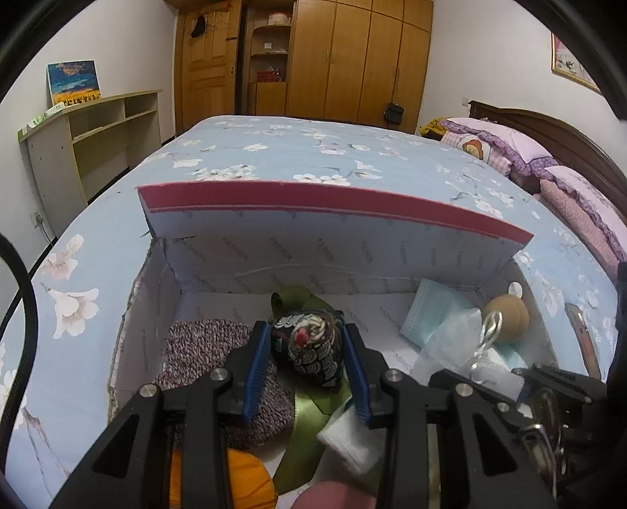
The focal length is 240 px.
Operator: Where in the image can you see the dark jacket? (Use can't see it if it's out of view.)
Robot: can't see it
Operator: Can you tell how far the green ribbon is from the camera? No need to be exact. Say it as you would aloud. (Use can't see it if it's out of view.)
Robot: Ten centimetres.
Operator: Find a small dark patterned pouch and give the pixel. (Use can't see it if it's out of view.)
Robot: (312,345)
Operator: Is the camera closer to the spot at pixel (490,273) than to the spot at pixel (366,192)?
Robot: No.
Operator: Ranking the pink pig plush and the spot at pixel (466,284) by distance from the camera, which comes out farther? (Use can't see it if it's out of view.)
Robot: can't see it
